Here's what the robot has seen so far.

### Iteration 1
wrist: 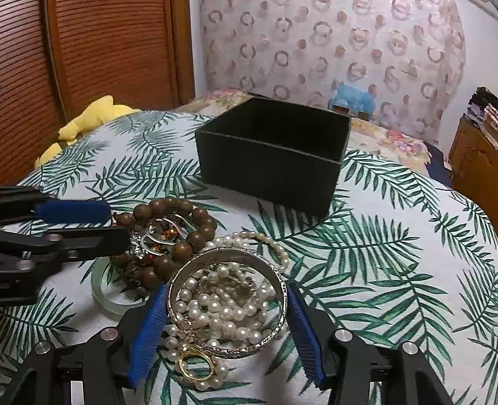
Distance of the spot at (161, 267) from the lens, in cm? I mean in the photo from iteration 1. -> 14

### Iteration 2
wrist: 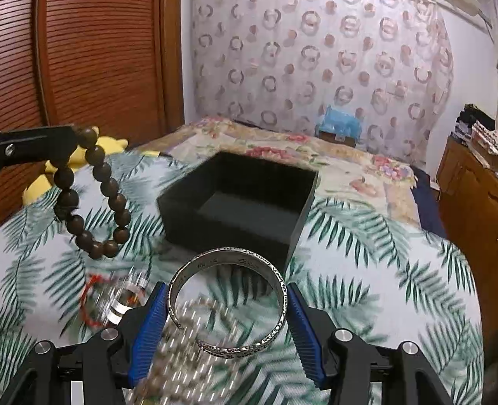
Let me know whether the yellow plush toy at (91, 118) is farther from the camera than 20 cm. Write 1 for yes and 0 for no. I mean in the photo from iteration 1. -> 1
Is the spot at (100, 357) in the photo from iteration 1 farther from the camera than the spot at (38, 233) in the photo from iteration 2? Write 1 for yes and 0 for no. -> 0
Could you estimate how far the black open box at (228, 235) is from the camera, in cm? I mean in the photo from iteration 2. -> 19
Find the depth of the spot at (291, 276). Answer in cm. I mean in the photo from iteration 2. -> 21
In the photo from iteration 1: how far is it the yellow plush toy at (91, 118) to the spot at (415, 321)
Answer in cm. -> 82
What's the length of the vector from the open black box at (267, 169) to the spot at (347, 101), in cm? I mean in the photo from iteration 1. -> 190
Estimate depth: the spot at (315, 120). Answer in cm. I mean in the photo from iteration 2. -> 196
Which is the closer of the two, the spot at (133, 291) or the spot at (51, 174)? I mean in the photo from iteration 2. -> spot at (133, 291)
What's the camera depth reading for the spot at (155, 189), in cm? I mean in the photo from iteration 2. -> 33
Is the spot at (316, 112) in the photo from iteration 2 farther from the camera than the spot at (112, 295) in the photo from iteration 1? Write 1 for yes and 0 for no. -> 1
